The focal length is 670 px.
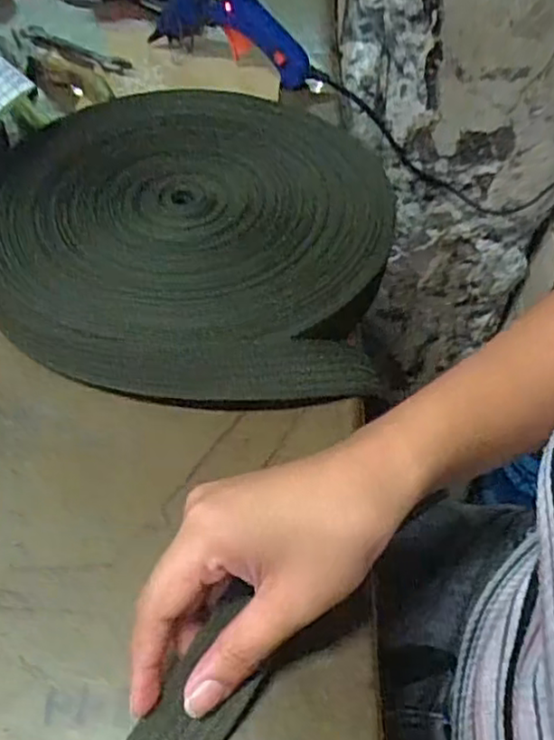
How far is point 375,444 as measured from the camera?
266mm

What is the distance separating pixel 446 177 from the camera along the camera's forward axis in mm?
608

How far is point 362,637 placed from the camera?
11.06 inches

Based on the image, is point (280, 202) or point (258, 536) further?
point (280, 202)

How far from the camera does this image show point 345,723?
261mm

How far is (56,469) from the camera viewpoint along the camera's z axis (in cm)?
33.3

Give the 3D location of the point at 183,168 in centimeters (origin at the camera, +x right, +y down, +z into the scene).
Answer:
(-6.1, -12.8, 44.1)

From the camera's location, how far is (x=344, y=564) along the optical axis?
245 millimetres

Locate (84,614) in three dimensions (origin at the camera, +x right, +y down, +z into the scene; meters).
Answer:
(-0.085, 0.108, 0.287)

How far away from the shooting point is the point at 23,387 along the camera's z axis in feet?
1.209

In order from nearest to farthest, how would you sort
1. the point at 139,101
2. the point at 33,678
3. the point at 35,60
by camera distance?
the point at 33,678 → the point at 139,101 → the point at 35,60

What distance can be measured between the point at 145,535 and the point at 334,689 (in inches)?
4.37

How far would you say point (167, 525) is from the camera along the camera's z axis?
319mm

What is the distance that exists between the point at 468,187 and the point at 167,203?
31.1cm

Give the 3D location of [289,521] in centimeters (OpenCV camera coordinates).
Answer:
(0.5, 5.6, 24.3)

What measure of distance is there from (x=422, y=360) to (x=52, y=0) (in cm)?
54.6

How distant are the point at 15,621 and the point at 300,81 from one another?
0.479m

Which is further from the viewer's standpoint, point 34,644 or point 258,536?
point 34,644

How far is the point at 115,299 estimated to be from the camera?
0.365 meters

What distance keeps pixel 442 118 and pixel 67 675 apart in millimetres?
496

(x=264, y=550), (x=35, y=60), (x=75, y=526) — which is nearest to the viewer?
(x=264, y=550)

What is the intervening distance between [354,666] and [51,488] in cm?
16.7

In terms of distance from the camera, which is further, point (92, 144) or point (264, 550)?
point (92, 144)
